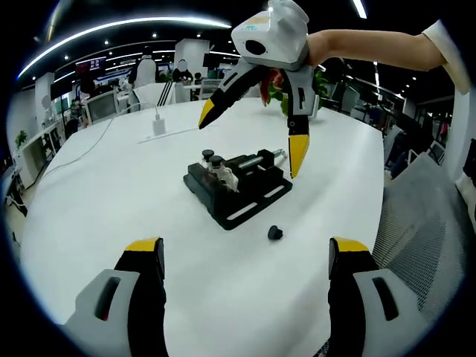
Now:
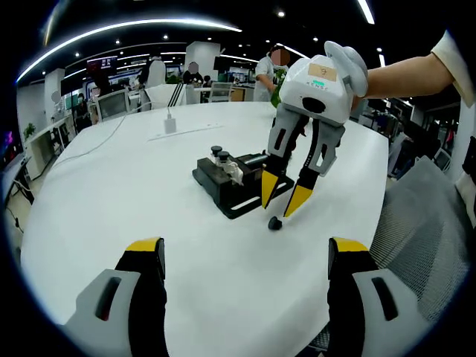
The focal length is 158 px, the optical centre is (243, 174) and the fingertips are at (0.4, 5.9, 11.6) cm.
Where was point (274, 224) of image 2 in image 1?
[275, 234]
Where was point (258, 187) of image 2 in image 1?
[254, 192]
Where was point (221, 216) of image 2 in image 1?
[216, 227]
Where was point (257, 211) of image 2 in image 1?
[255, 220]
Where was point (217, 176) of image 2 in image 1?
[210, 184]
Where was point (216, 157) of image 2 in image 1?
[207, 162]
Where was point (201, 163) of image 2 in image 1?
[193, 169]
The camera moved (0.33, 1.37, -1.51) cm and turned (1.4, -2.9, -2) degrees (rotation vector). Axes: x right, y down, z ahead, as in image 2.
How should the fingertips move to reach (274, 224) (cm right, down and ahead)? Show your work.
In image 1: (275, 234)
Lens distortion: too large to triangulate
Depth by eye ≈ 18.8 cm
Right of the camera ≈ 3.9 cm
Down from the camera ≈ 6.2 cm
From the fingertips = (right, down, depth) - fingertips = (3.9, 6.2, 18.8) - (0.4, 5.9, 11.6) = (3.5, 0.3, 7.2) cm
Would the fingertips close on that exact spot? no
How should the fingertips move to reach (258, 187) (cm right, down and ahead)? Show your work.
In image 1: (254, 192)
Lens distortion: small
With the camera's turn undone = (254, 192) rotated by (-1.4, 2.9, 2) degrees = (261, 197)
Shift in y = 197 - 187 = 10 px
Pixels from centre = 197 - 174 = 23 px
Depth = (focal length * move down - pixels from centre * move ahead) / shift = (158 * 1.37 - 23 * (-1.51)) / 10 = (216.46 - (-34.73)) / 10 = 251.19 / 10 = 25.1 cm
Right of the camera = (x - centre x) * depth / focal length = (258 - 243) * 25.1 / 158 = 2.4 cm
Down from the camera = (y - centre y) * depth / focal length = (187 - 174) * 25.1 / 158 = 2.1 cm
From the fingertips = (right, down, depth) - fingertips = (2.4, 2.1, 25.1) - (0.4, 5.9, 11.6) = (2.0, -3.8, 13.5) cm
Would the fingertips close on that exact spot? no
